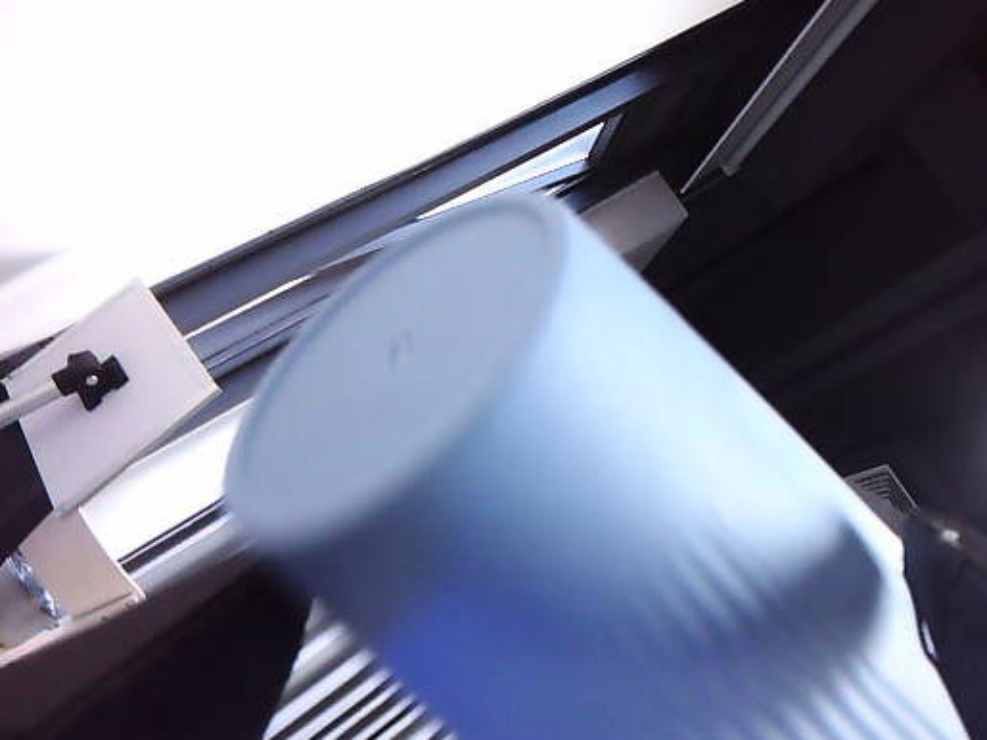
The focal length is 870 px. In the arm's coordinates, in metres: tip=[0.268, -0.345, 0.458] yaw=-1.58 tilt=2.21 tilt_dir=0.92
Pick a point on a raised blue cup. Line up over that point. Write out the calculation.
Raised blue cup: pixel (558, 520)
Where the gripper would land: (432, 690)
Offset right in the image ≈ 0.005 m
Offset up in the image ≈ -0.028 m (as if seen from straight overhead; perspective puts the point's pixel above the landing spot)
Image right, in the arm's axes = (cos(yaw), sin(yaw)) = (cos(-1.58), sin(-1.58)) = (-0.009, -1.000)
Image up, in the arm's axes = (-sin(yaw), cos(yaw)) = (1.000, -0.009)
Move = offset right × image right + offset up × image up = 0.005 × (-0.009, -1.000) + (-0.028) × (1.000, -0.009) = (-0.028, -0.005) m
New position = tip + move = (0.268, -0.345) + (-0.028, -0.005) = (0.240, -0.350) m
Distance to move = √((-0.028)² + (-0.005)²) = 0.028 m
Lined up before moving (within 0.02 m)? 0.028 ≥ 0.02, so no
